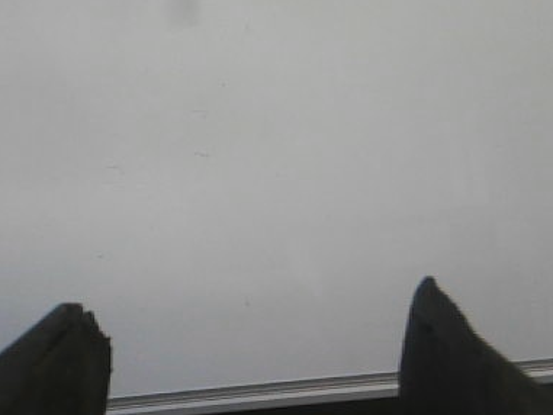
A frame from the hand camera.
> Which has more distance from the camera: the spot at pixel x=495, y=5 or the spot at pixel x=439, y=359?
The spot at pixel x=495, y=5 is further.
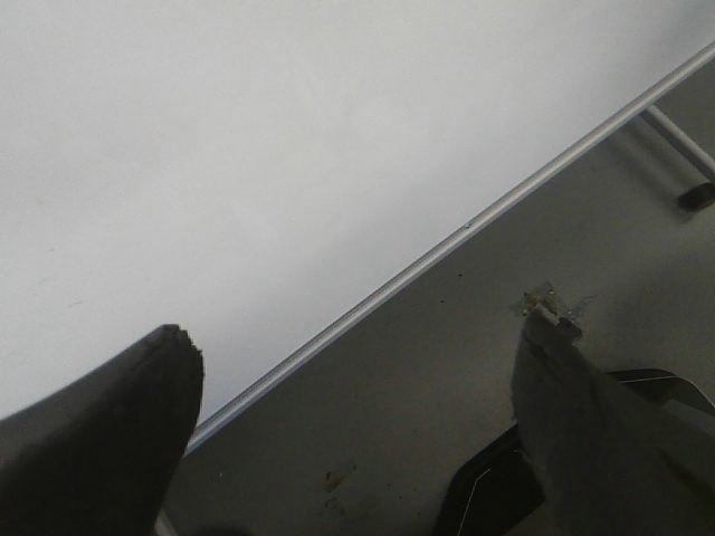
> Which has more distance from the camera: the spot at pixel x=223, y=185 or the spot at pixel x=524, y=259?
The spot at pixel x=524, y=259 is further.
